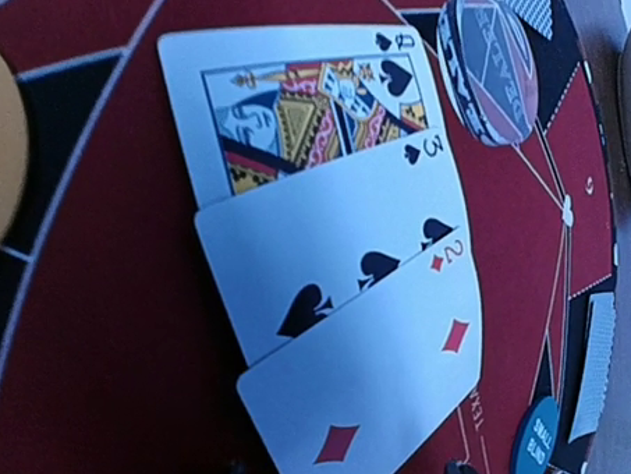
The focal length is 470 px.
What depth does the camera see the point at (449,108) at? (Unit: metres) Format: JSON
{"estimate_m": 0.146}
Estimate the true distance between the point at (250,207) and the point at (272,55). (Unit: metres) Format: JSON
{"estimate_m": 0.035}
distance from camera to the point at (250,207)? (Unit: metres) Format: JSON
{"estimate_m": 0.097}
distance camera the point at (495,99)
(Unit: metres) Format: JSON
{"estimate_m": 0.153}
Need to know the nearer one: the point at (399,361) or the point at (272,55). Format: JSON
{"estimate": "point at (272,55)"}
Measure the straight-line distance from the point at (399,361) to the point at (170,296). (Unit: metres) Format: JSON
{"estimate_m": 0.065}
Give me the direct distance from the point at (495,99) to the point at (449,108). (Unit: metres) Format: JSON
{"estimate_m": 0.021}
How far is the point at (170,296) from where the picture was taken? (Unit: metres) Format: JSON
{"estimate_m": 0.088}
